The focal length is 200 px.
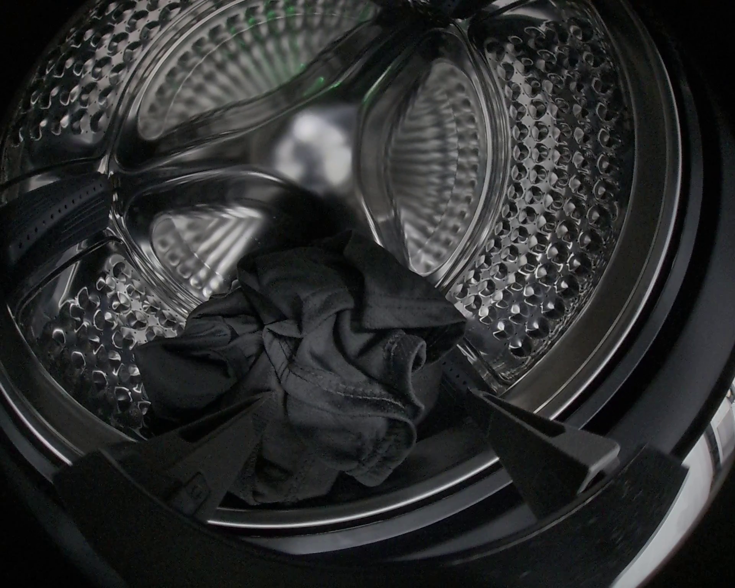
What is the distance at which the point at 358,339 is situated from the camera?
9.7 centimetres

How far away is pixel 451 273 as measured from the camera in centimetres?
27.7

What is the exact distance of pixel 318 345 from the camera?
95mm

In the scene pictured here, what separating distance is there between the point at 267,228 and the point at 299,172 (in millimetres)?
65

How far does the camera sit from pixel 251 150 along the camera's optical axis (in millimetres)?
134

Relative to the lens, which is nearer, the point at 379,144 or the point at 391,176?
the point at 379,144

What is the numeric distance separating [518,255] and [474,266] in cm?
6.4

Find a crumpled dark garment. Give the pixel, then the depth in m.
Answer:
(322, 361), 0.095 m

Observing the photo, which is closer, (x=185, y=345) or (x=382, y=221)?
(x=185, y=345)

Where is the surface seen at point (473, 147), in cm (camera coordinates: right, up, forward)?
(14.0, 19.1, 20.3)

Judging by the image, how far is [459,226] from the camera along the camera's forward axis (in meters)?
0.259

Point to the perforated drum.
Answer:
[552, 229]

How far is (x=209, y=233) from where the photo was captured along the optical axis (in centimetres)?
17.5

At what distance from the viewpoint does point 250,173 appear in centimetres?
14.3

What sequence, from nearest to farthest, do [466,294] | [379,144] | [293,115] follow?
[293,115] → [379,144] → [466,294]

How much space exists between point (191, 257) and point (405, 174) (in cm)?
25.2

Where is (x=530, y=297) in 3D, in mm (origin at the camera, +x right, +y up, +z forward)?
(175, -4, 175)

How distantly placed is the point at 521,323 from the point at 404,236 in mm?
163

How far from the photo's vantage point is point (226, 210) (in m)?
0.165
